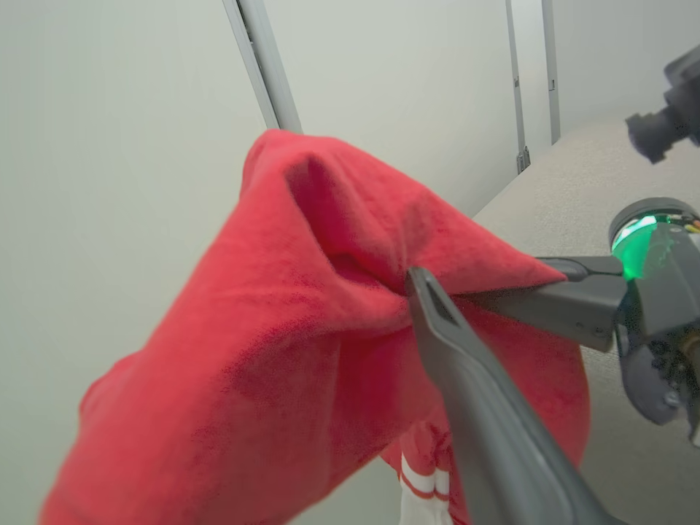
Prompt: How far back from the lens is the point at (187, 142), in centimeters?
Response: The depth is 54.2 cm.

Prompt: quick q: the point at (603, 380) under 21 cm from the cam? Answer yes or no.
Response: No

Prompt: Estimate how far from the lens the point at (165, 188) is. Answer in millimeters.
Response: Around 530 mm.

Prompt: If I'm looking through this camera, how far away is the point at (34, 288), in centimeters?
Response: It's 43.4 cm away.

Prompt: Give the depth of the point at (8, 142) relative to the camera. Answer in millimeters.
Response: Maybe 394 mm.

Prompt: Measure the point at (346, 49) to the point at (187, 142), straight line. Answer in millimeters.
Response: Roughly 413 mm.

